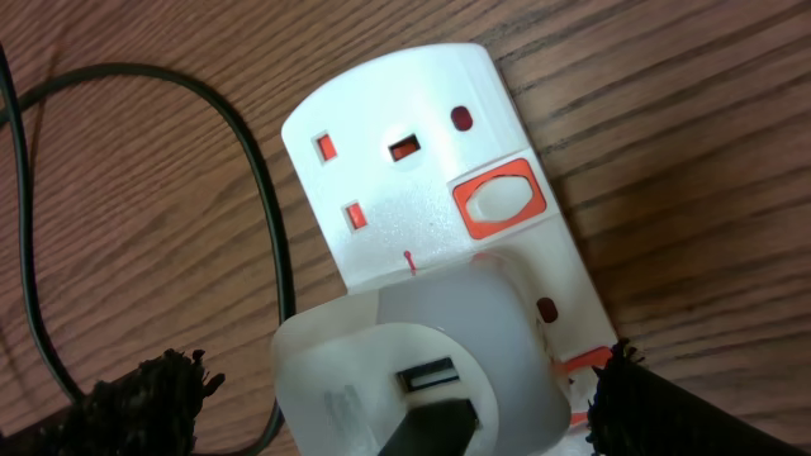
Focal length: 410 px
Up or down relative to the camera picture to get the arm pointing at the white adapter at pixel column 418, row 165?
Up

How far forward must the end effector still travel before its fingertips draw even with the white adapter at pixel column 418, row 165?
Approximately 3.7 centimetres

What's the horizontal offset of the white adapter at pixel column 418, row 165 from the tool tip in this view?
Right by 0.5 centimetres

